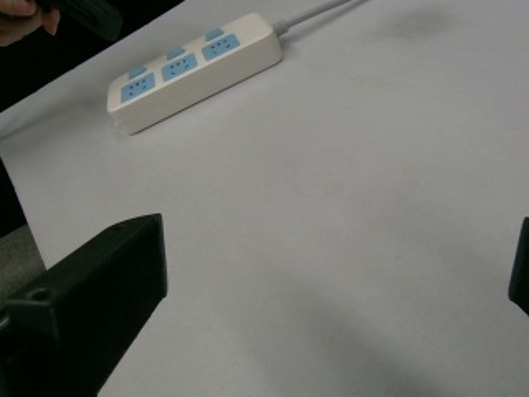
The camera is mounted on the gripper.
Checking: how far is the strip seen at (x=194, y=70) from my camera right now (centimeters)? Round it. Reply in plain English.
The distance from the camera to the strip seen at (x=194, y=70) is 31cm.
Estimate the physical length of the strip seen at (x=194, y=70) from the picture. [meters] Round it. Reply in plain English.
The estimated length of the strip seen at (x=194, y=70) is 0.16m.
